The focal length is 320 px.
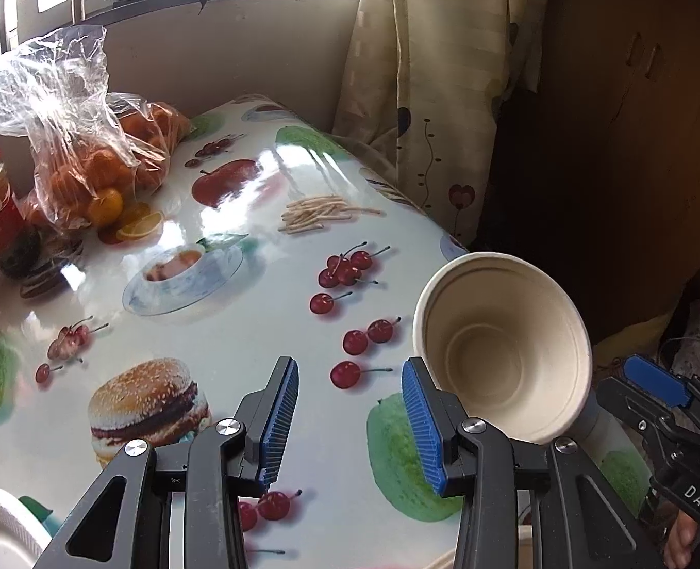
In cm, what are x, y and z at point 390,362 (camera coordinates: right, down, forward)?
(2.8, 5.4, 21.3)

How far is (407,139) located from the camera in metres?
0.41

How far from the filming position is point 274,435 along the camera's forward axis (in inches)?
3.20

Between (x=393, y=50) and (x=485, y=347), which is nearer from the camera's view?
(x=485, y=347)

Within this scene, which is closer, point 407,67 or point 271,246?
point 271,246

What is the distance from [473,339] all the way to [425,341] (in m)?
0.07

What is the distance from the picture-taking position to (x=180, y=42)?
0.33 metres

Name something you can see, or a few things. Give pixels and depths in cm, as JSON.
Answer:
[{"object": "beige moulded-fibre bowl", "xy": [502, 347], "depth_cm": 21.9}, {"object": "glossy fruit-printed tablecloth", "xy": [257, 228], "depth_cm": 27.5}]

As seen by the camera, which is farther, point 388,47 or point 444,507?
point 388,47

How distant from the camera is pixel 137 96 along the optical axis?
275 millimetres

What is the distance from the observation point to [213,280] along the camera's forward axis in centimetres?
23.6

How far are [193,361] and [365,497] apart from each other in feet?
0.47

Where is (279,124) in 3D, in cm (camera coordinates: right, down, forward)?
(-9.5, -21.7, 38.2)

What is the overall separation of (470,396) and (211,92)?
567 mm

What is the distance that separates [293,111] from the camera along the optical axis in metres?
0.56

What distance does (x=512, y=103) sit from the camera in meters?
0.69

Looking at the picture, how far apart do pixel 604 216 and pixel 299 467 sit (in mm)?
863

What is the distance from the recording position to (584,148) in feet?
1.91
